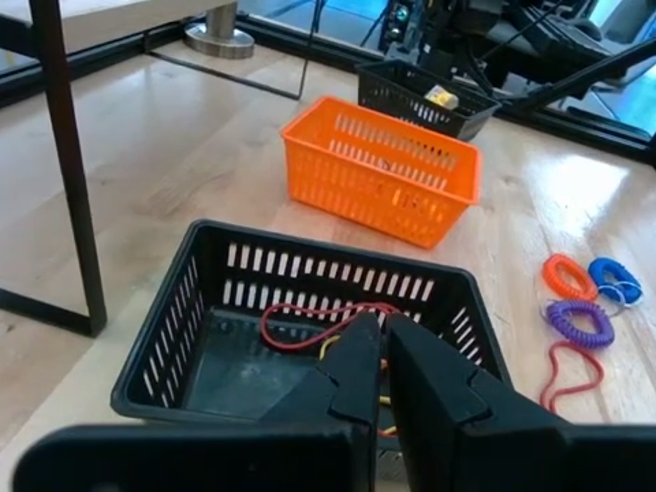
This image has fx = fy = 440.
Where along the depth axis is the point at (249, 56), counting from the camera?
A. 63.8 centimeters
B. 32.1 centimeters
A
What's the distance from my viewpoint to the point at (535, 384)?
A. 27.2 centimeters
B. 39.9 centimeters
A
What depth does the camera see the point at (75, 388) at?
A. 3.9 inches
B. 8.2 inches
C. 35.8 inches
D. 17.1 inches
B
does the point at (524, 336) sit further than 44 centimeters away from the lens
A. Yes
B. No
B
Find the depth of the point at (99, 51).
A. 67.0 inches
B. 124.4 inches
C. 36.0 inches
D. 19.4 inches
D
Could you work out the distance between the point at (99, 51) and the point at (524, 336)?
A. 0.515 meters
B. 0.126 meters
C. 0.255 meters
A
